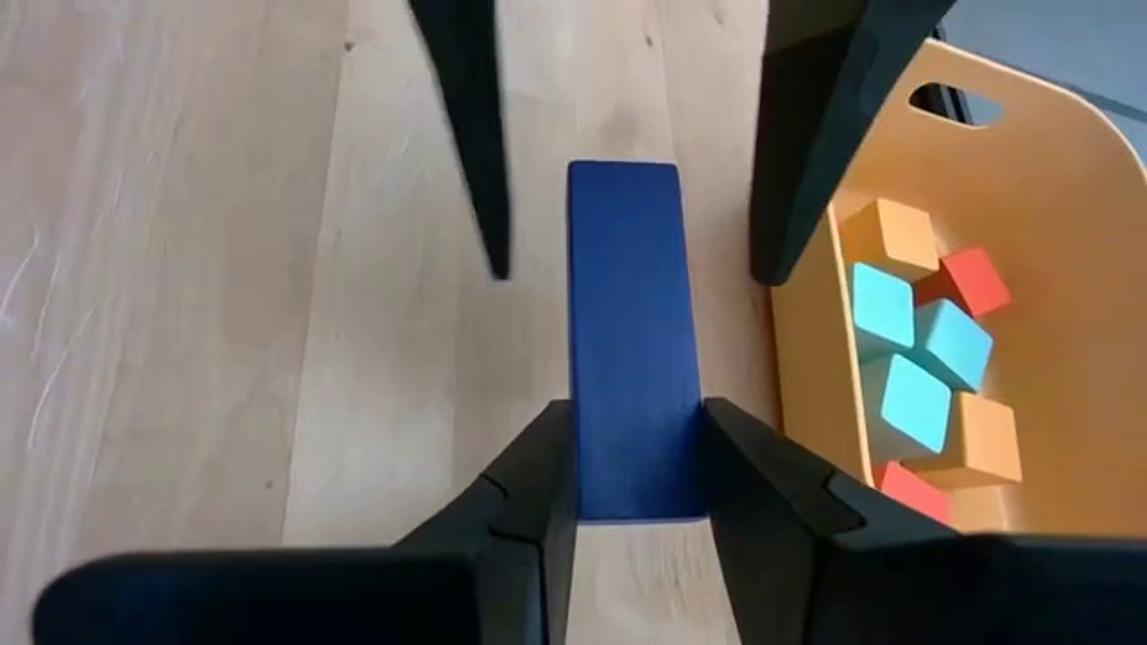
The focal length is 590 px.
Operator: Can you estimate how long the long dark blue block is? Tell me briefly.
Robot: Roughly 0.074 m at its longest.
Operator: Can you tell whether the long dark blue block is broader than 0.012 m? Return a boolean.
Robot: True
